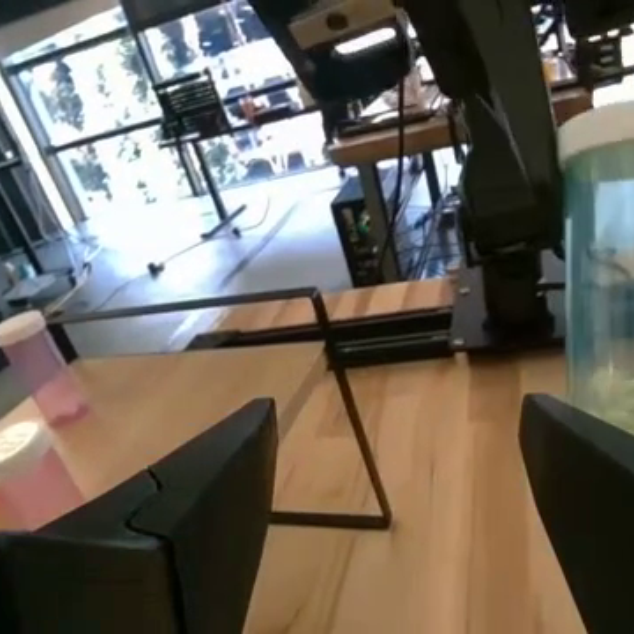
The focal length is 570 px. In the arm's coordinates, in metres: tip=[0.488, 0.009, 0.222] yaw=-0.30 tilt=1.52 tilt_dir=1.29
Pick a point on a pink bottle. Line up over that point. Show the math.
Pink bottle: at (13, 465)
Where the gripper would land: below the picture
Gap right in the picture ≈ -0.128 m
Gap up in the picture ≈ 0.057 m
Picture right, in the arm's axes = (cos(yaw), sin(yaw)) = (cos(-0.30), sin(-0.30)) = (0.955, -0.296)
Picture up, in the arm's axes = (-sin(yaw), cos(yaw)) = (0.296, 0.955)
Move = gap right × picture right + gap up × picture up = -0.128 × (0.955, -0.296) + 0.057 × (0.296, 0.955) = (-0.105, 0.092) m
New position = tip + move = (0.488, 0.009) + (-0.105, 0.092) = (0.383, 0.101) m
Length of the move = √((-0.105)² + 0.092²) = 0.140 m
Lined up before moving (within 0.02 m)? 0.140 ≥ 0.02, so no
